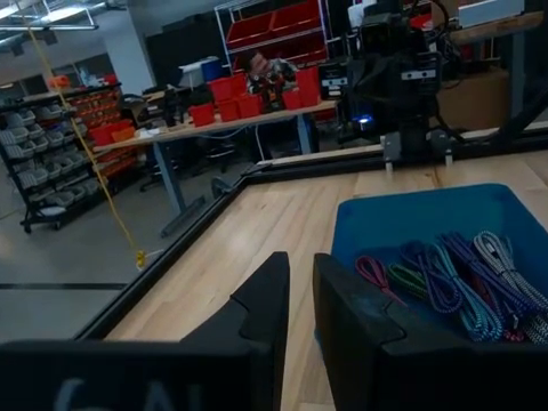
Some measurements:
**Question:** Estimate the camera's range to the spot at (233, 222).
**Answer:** roughly 26.3 inches

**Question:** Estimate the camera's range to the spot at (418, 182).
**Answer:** roughly 25.2 inches

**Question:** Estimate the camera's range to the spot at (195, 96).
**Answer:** roughly 105.8 inches

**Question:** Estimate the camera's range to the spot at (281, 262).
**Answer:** roughly 3.8 inches

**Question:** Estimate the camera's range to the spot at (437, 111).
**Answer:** roughly 26.5 inches

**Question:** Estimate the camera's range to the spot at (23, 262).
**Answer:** roughly 126.3 inches

